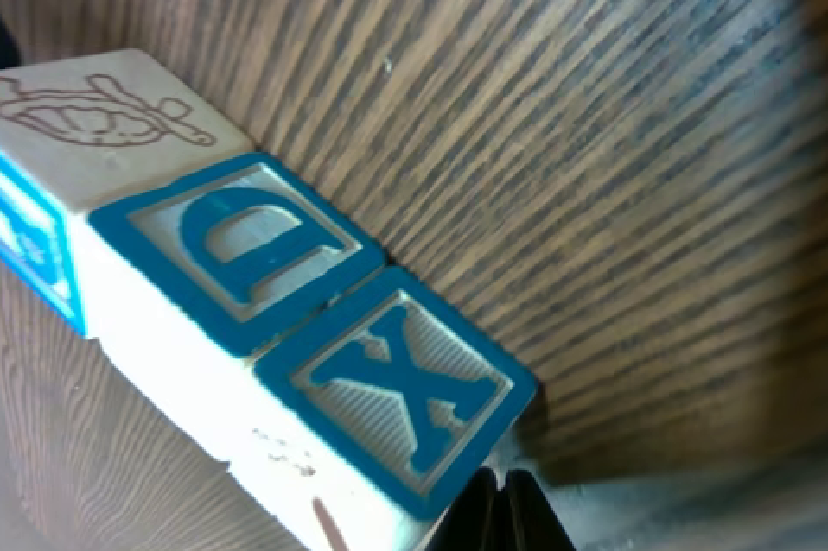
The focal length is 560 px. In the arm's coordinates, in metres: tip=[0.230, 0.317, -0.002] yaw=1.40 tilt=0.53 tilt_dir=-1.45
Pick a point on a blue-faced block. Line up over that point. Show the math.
Blue-faced block: at (393, 377)
Going straight down, the gripper lands at: (515, 472)
Gap right in the image ≈ -0.011 m
Gap up in the image ≈ 0.031 m
Image right, in the arm's axes = (cos(yaw), sin(yaw)) = (cos(1.40), sin(1.40)) = (0.170, 0.985)
Image up, in the arm's axes = (-sin(yaw), cos(yaw)) = (-0.985, 0.170)
Move = gap right * image right + gap up * image up = -0.011 * (0.170, 0.985) + 0.031 * (-0.985, 0.170) = (-0.032, -0.006) m
New position = tip + move = (0.230, 0.317) + (-0.032, -0.006) = (0.198, 0.311) m
Length of the move = sqrt((-0.032)^2 + (-0.006)^2) = 0.033 m
Already lined up (within 0.02 m)? 0.033 >= 0.02, so no
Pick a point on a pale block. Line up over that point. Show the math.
Pale block: at (78, 132)
Going straight down, the gripper lands at: (515, 472)
Gap right in the image ≈ -0.058 m
Gap up in the image ≈ 0.058 m
Image right, in the arm's axes = (cos(yaw), sin(yaw)) = (cos(1.40), sin(1.40)) = (0.170, 0.985)
Image up, in the arm's axes = (-sin(yaw), cos(yaw)) = (-0.985, 0.170)
Move = gap right * image right + gap up * image up = -0.058 * (0.170, 0.985) + 0.058 * (-0.985, 0.170) = (-0.067, -0.047) m
New position = tip + move = (0.230, 0.317) + (-0.067, -0.047) = (0.163, 0.270) m
Length of the move = sqrt((-0.067)^2 + (-0.047)^2) = 0.082 m
Already lined up (within 0.02 m)? 0.082 >= 0.02, so no
